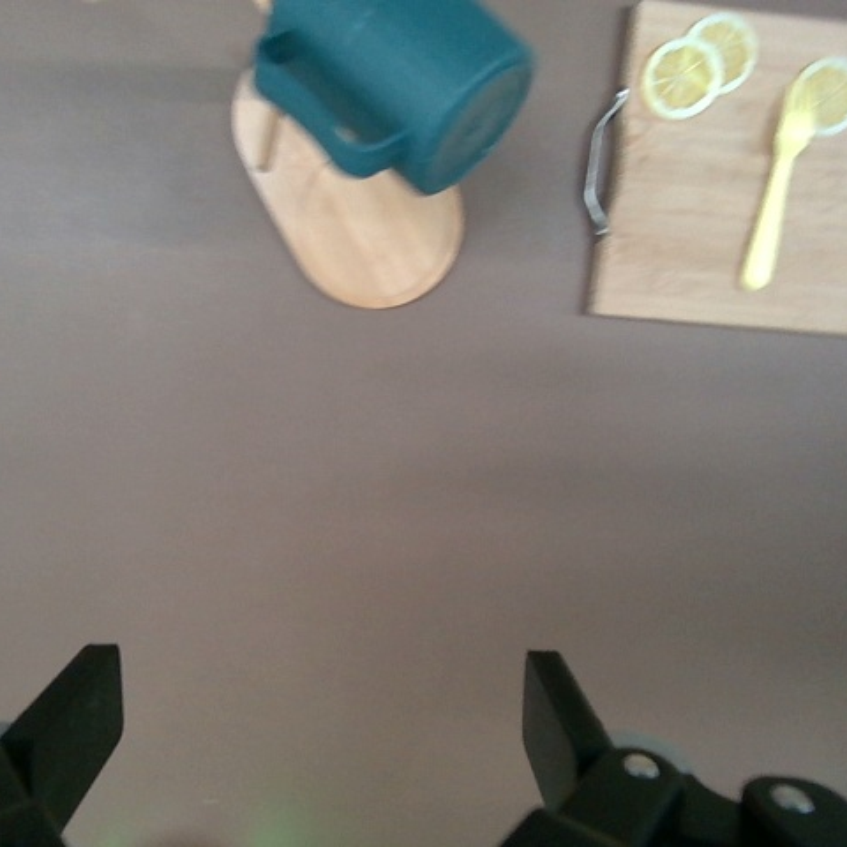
The fingertips would draw even with the teal cup after a forward move of 13.3 cm.
Relative to where the jaws point in the wrist view, the teal cup is 19.3 cm up.
Relative to the end effector, the teal cup falls on the right.
